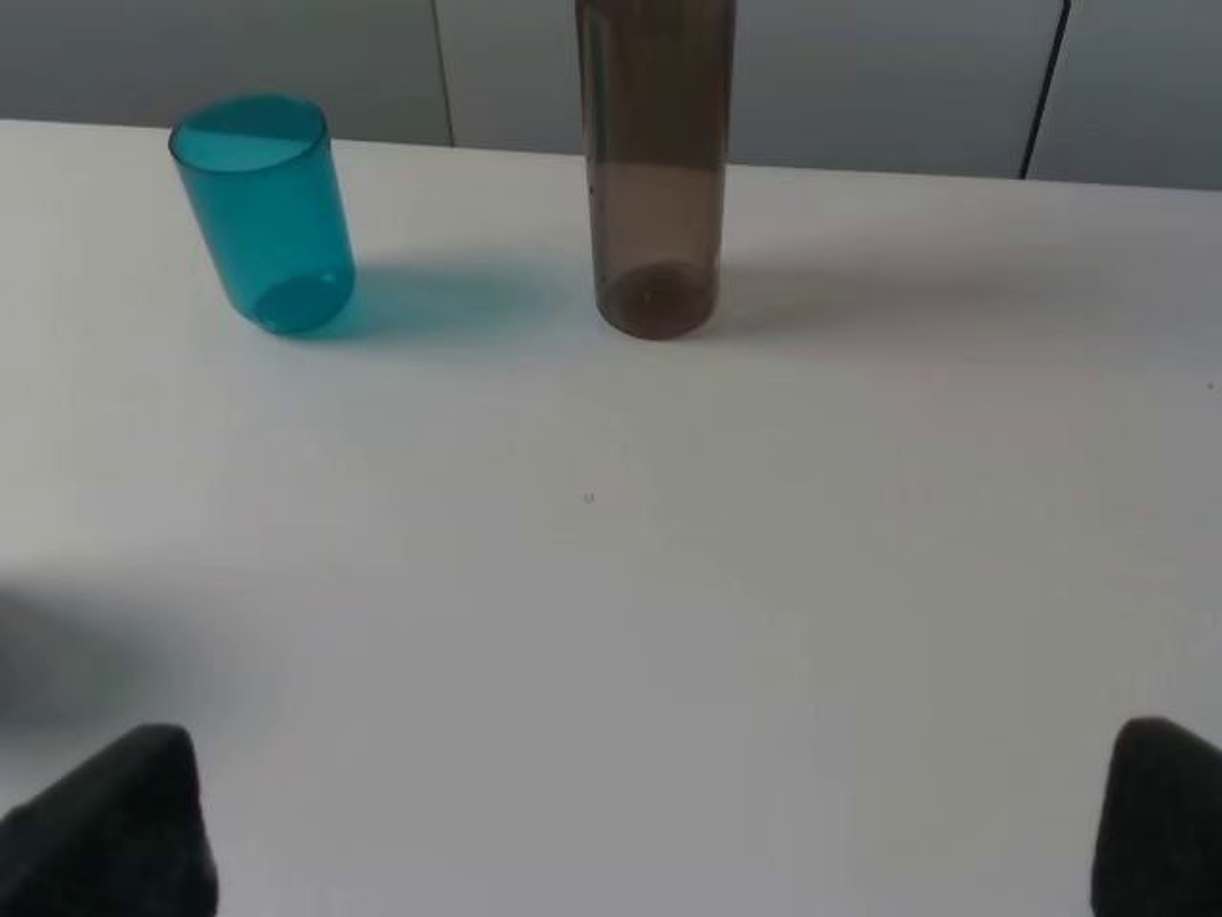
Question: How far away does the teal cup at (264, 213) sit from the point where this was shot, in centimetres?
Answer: 52.0 cm.

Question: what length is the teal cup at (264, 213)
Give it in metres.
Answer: 0.113 m.

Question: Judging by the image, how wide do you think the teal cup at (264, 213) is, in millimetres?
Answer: 65 mm.

